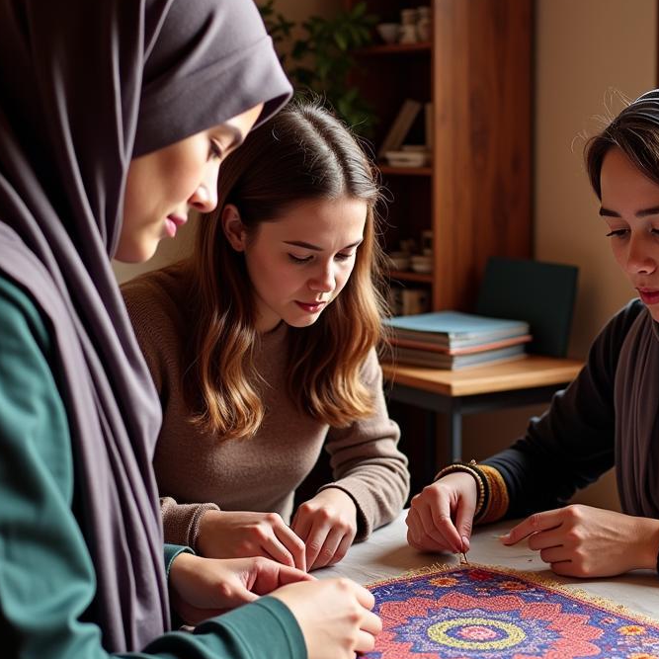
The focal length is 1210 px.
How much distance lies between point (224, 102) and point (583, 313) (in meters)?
2.72

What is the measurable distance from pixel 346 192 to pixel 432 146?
201 cm

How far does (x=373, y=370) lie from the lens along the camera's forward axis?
2.00 metres

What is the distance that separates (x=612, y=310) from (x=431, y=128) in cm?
79

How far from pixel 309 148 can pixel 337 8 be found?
104 inches

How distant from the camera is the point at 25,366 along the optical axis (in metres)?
0.92

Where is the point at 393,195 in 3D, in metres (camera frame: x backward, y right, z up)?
(-4.24, 0.22, 0.47)

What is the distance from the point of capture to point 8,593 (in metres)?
0.88

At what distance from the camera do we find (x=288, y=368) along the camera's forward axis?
1.89 meters

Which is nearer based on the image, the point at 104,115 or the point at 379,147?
the point at 104,115

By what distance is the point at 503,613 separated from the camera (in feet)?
4.61

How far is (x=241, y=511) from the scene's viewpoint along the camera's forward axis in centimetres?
178

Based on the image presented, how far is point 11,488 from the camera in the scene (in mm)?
896

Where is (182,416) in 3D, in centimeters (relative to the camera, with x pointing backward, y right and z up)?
(-177, -21, -13)

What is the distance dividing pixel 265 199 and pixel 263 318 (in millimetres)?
188

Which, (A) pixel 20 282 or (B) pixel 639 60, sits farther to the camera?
(B) pixel 639 60

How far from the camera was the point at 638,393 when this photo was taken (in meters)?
1.82

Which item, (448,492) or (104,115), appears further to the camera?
(448,492)

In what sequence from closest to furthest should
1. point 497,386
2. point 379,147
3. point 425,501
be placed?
point 425,501
point 497,386
point 379,147

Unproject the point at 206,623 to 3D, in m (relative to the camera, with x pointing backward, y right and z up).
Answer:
(-1.12, -0.11, -0.27)

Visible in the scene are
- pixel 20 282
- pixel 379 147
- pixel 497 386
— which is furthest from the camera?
pixel 379 147

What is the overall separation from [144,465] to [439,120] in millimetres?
2719

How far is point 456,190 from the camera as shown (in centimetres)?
375
